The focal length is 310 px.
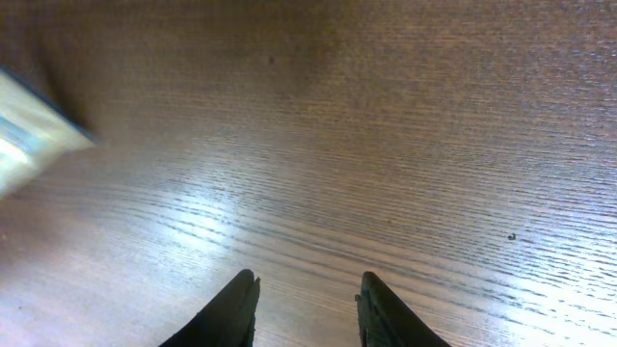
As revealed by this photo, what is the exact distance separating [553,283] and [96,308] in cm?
42.2

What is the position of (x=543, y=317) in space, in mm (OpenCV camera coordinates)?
(119, 72, 155)

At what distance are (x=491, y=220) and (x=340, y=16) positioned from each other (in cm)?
12.0

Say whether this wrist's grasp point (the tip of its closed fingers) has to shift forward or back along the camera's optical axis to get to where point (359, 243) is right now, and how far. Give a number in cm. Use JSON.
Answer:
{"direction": "forward", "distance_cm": 8.8}

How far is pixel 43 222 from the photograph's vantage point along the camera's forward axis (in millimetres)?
331

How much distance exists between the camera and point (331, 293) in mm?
205

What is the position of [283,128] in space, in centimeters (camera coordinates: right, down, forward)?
(-1.2, -2.5, 17.7)

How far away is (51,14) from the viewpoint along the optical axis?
0.22 meters

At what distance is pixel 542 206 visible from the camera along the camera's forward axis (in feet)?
0.45

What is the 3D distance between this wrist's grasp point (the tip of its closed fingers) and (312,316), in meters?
0.14

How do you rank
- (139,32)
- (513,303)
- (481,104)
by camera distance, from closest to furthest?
(481,104) → (513,303) → (139,32)

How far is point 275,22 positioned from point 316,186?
9.0 cm

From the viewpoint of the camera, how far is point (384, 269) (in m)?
0.18

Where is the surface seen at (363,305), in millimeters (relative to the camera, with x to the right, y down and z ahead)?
(16, 37, 87)

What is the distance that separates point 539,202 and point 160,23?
0.22 m

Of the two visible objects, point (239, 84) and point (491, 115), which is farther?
point (239, 84)

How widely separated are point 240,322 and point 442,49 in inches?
5.12

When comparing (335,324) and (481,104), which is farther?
(335,324)

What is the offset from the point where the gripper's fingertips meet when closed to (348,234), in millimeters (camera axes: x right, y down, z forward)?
(25, 2, 89)

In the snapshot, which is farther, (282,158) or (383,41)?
(282,158)

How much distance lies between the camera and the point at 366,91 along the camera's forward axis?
0.499 ft

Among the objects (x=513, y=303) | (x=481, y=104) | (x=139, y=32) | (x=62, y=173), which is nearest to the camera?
(x=481, y=104)

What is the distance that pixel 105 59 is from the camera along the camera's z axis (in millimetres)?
214

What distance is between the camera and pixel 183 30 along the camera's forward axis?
0.596 feet

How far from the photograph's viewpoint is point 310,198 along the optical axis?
7.31 inches

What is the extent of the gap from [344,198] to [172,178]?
0.13m

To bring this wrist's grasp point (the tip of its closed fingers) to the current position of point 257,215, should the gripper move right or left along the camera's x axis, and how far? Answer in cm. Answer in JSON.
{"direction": "left", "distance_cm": 3.1}
